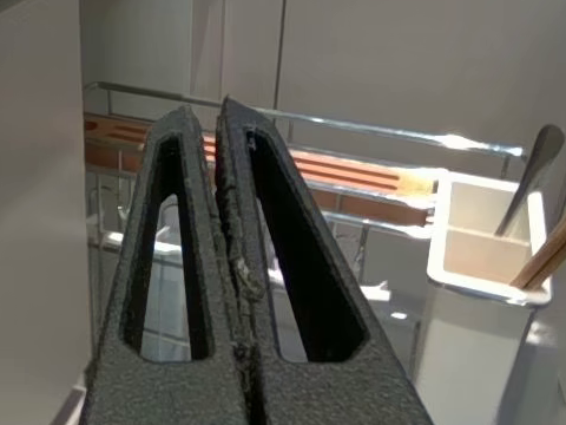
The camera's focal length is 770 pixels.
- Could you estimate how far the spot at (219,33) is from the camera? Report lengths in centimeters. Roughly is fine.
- 81 cm
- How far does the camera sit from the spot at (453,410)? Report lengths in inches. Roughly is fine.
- 24 in
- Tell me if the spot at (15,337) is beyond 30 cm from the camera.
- Yes
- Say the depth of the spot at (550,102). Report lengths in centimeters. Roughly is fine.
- 81 cm
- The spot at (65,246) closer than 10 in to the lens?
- No
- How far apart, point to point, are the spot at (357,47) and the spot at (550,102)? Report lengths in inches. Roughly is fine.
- 8 in
